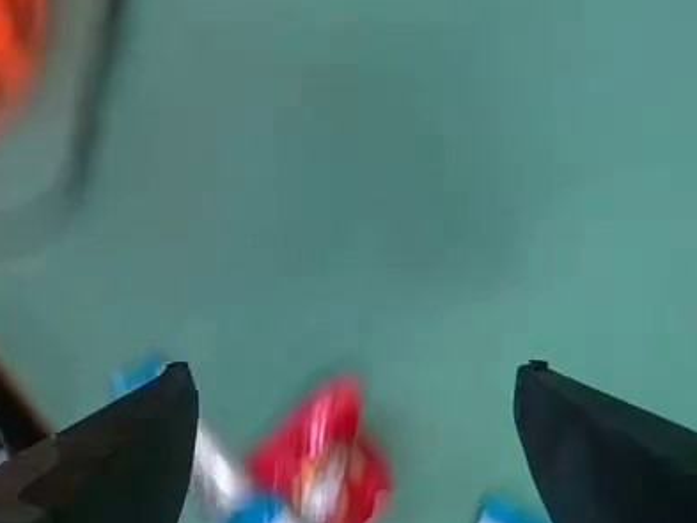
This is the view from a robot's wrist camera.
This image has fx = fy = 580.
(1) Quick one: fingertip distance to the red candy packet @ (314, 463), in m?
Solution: 0.18
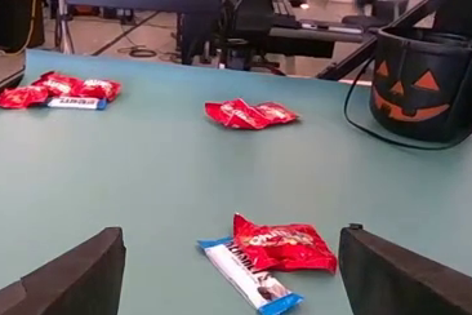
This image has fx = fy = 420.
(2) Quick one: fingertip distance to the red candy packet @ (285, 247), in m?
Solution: 0.24
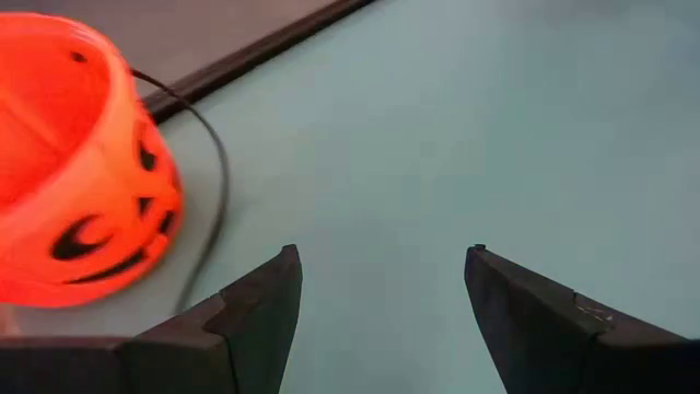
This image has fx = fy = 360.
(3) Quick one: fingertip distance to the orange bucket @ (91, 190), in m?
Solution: 0.16
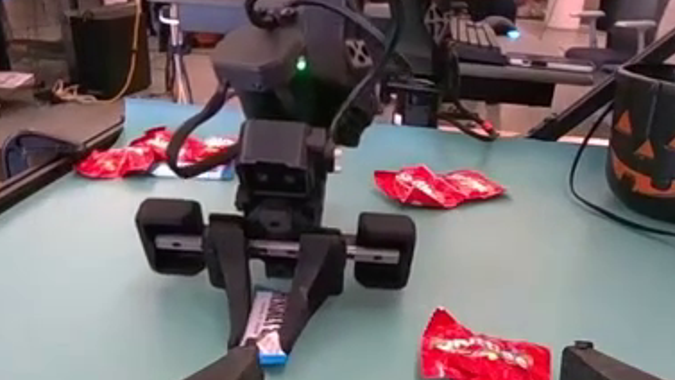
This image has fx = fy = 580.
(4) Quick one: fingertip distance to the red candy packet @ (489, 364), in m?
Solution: 0.24
